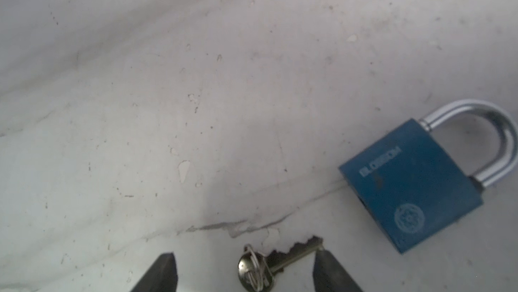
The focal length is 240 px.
1. Depth of the blue padlock from the viewer? Round it.
about 9 centimeters
2. Give the 3D distance separating the key at 259,267 and the blue padlock at 414,189. Round it.
about 7 centimeters
3. how big is the blue padlock lengthwise
Round it.
about 6 centimeters
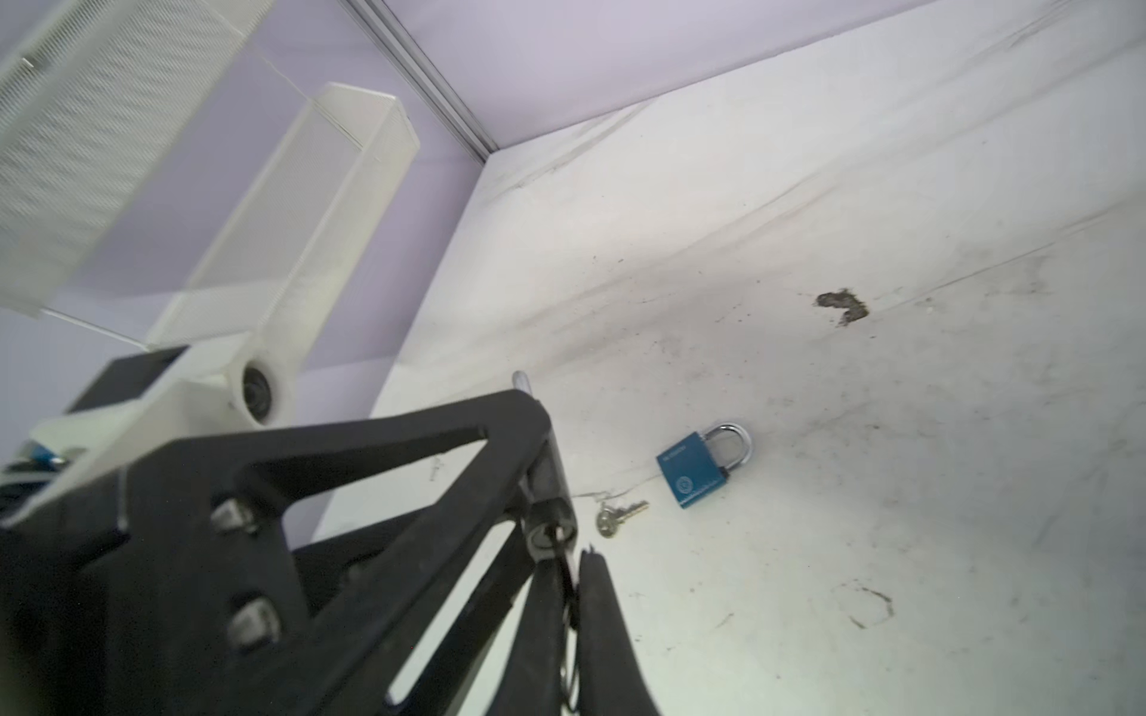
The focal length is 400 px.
4. Depth of the blue padlock from the viewer? Round it.
about 27 centimeters
5. Give the 3D distance separating the key at 610,515 and the blue padlock at 690,468. Round it.
about 7 centimeters
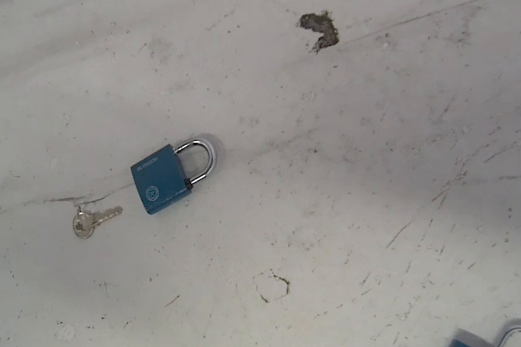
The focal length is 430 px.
6. Depth of the blue padlock at 164,184 from the viewer? Round it.
about 31 centimeters
